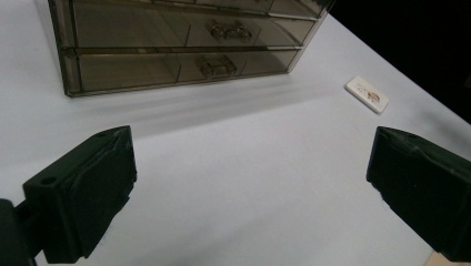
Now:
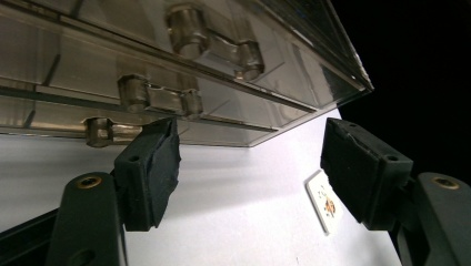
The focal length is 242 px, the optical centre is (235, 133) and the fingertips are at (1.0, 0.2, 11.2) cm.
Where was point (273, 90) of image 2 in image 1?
[269, 11]
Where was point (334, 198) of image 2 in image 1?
[377, 91]
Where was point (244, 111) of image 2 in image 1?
[262, 37]
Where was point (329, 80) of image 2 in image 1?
out of view
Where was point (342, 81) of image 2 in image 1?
out of view
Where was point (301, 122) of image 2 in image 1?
[312, 35]
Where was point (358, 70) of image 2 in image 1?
out of view
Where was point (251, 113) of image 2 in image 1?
[269, 38]
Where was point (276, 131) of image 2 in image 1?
[300, 50]
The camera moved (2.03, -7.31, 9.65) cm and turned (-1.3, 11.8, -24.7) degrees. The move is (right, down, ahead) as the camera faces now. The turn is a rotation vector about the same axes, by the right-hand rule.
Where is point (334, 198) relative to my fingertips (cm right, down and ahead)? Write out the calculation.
In image 1: (377, 91)
Lens distortion: small
Without the rotation = (377, 91) rotated by (1.3, -11.8, 24.7) degrees = (323, 137)
Disparity in y = 137 − 198 = -61 px
Pixels from centre = 137 − 133 = 4 px
Depth = (focal length × move down − pixels from centre × move ahead) ÷ disparity = (242 × (-7.31) − 4 × 9.65) ÷ (-61) = (-1769.02 − 38.6) ÷ (-61) = -1807.62 ÷ (-61) = 29.6 cm
Right of the camera ≈ 12.3 cm
Down from the camera ≈ 8.1 cm
Offset = (right, down, depth) − fingertips = (12.3, 8.1, 29.6) − (1.0, 0.2, 11.2) = (11.3, 7.9, 18.4) cm
Would closing now pinch that exact spot? no
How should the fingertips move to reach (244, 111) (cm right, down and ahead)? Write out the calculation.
In image 1: (262, 37)
Lens distortion: small
Without the rotation = (262, 37) rotated by (1.3, -11.8, 24.7) degrees = (252, 42)
Disparity in y = 42 − 111 = -69 px
Pixels from centre = 42 − 133 = -91 px
Depth = (focal length × move down − pixels from centre × move ahead) ÷ disparity = (242 × (-7.31) − (-91) × 9.65) ÷ (-69) = (-1769.02 − (-878.15)) ÷ (-69) = -890.87 ÷ (-69) = 12.9 cm
Right of the camera = (x − centre x) × depth ÷ focal length = (244 − 235) × 12.9 ÷ 242 = 0.5 cm
Down from the camera = (y − centre y) × depth ÷ focal length = (111 − 133) × 12.9 ÷ 242 = -1.2 cm
Offset = (right, down, depth) − fingertips = (0.5, -1.2, 12.9) − (1.0, 0.2, 11.2) = (-0.5, -1.4, 1.7) cm
Would closing now pinch that exact spot? no
